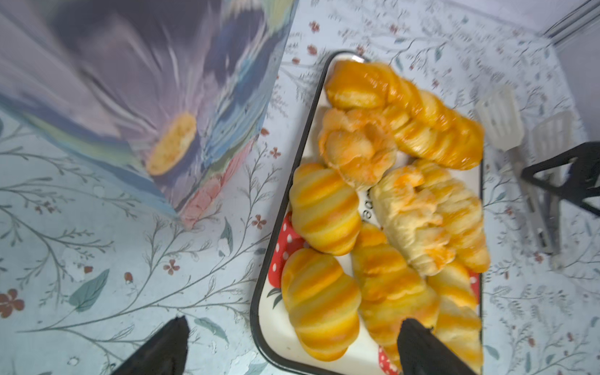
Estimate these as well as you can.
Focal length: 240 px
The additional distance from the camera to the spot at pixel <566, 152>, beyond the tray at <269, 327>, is 88 mm.
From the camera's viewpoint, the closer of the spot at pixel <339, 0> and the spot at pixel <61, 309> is the spot at pixel <61, 309>.
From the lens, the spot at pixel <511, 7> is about 559 mm away.
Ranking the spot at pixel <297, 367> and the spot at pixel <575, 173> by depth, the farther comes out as the spot at pixel <575, 173>.
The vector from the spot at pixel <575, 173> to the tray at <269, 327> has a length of 372 mm.
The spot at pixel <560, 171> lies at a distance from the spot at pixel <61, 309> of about 556 mm.
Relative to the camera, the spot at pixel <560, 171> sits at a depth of 329 mm.
